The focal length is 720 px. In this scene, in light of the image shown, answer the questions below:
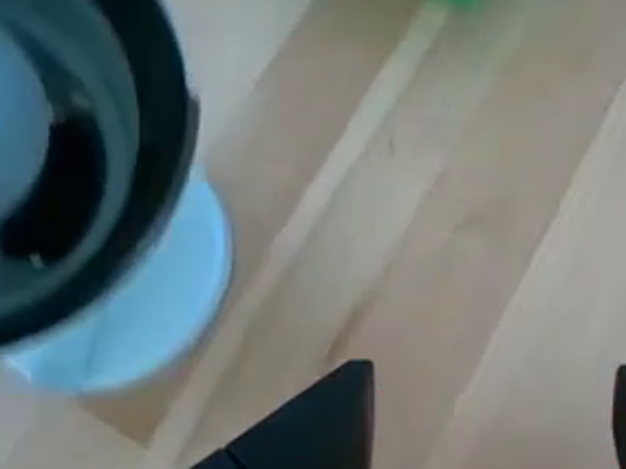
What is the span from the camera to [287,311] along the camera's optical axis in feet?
0.92

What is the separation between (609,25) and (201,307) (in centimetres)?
20.3

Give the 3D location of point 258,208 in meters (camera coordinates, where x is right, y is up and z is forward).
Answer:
(-0.021, 0.010, 0.299)

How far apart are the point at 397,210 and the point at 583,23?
114 millimetres

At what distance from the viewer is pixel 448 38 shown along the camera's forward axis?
30.6cm

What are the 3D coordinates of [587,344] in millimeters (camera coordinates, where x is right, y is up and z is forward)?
(99, -40, 245)

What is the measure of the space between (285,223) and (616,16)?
0.16 m

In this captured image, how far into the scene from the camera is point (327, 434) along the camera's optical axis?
78 millimetres

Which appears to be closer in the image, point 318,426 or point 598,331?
point 318,426

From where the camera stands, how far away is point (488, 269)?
265mm

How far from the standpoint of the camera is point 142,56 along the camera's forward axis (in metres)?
0.17

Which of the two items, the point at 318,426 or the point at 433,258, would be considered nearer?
the point at 318,426

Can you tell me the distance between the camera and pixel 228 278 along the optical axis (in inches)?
11.43

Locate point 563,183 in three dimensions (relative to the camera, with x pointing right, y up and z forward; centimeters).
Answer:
(9.8, 2.0, 26.9)

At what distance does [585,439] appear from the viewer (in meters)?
0.23

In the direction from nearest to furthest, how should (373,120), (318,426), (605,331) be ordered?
(318,426) < (605,331) < (373,120)

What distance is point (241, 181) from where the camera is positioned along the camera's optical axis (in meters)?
0.31

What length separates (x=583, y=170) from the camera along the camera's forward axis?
0.27 metres

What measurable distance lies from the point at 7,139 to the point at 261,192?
137 millimetres

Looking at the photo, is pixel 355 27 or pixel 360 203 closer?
pixel 360 203

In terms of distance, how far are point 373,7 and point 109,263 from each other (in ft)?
0.68

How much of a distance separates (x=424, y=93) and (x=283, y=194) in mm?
73

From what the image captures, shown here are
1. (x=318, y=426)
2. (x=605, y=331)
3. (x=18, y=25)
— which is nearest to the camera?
(x=318, y=426)
